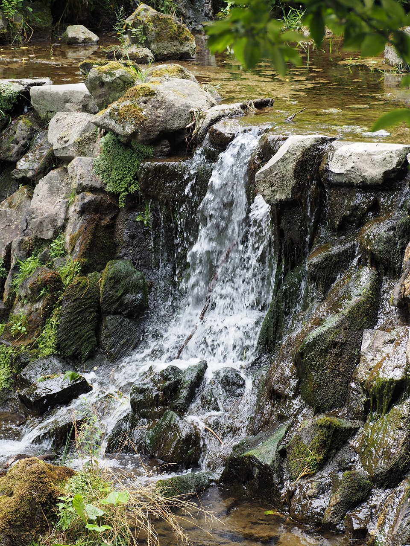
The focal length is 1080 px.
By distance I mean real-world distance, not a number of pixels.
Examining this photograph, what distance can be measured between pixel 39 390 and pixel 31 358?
4.18 feet

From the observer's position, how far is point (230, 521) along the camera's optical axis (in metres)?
7.25

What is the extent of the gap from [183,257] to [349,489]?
6.88 meters

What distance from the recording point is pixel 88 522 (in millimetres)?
6262

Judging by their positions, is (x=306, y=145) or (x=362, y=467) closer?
(x=362, y=467)

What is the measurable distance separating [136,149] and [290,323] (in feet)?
14.1

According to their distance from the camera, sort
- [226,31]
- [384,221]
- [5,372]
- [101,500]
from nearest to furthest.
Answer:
[226,31] → [101,500] → [384,221] → [5,372]

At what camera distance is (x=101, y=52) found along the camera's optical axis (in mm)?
24516

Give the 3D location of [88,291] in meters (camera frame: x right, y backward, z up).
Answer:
(-1.38, -12.73, -0.22)

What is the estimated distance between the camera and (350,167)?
9773mm

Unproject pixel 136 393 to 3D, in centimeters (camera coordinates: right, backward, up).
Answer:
(-67, -1050, -118)

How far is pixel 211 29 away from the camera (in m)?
2.35

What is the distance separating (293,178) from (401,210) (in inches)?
64.9

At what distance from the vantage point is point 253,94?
55.6 feet

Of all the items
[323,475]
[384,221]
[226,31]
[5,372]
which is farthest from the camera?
[5,372]

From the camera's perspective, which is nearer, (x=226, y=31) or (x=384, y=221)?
(x=226, y=31)

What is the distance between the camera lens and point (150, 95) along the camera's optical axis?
44.4 ft

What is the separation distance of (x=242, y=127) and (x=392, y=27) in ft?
35.3

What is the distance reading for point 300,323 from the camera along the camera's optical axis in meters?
9.62

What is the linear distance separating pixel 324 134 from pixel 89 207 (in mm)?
3363

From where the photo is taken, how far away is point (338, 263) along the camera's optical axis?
9570mm

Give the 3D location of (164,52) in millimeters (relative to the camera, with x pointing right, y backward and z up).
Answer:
(-853, -22531, 4623)

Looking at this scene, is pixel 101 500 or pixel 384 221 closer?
pixel 101 500
